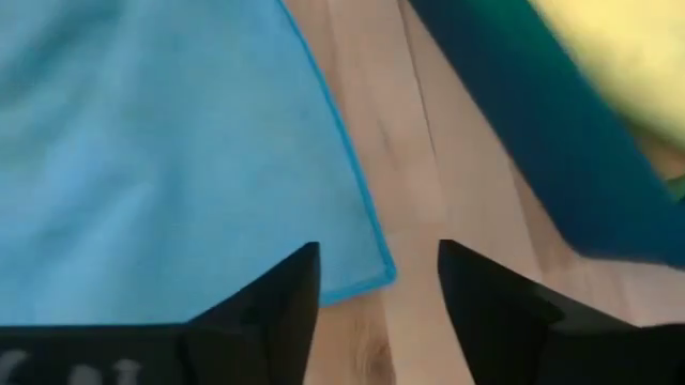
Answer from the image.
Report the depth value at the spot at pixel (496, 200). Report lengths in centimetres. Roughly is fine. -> 19 centimetres
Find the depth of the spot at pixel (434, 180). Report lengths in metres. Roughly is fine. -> 0.19 metres
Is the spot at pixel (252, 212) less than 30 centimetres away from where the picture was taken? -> yep
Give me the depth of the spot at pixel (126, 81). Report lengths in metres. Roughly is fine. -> 0.18 metres
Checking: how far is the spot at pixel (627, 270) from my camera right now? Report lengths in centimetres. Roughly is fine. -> 19 centimetres
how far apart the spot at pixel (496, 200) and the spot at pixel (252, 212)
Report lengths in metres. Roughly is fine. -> 0.13 metres
